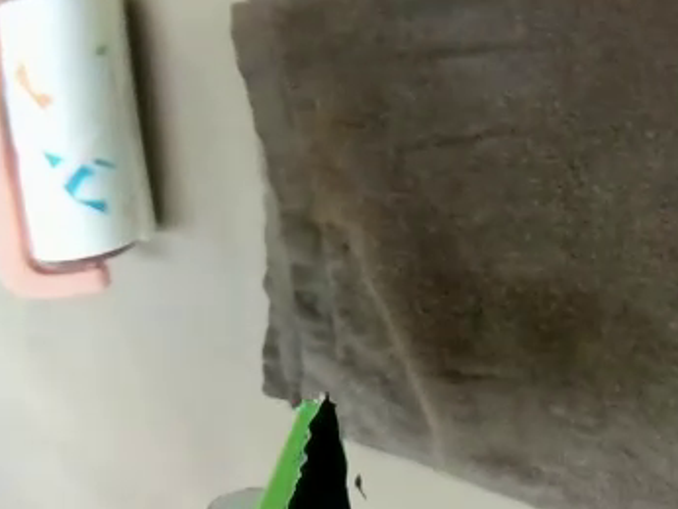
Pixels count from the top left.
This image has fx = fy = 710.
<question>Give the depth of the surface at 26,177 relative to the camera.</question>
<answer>I'd say 25.8 cm.</answer>
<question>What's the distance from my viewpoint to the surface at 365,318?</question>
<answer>The camera is 23.0 cm from the surface at 365,318.</answer>
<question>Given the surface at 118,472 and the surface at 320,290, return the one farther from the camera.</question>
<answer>That would be the surface at 118,472.</answer>
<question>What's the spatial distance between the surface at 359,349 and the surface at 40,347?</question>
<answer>Best guess: 26.6 cm.</answer>
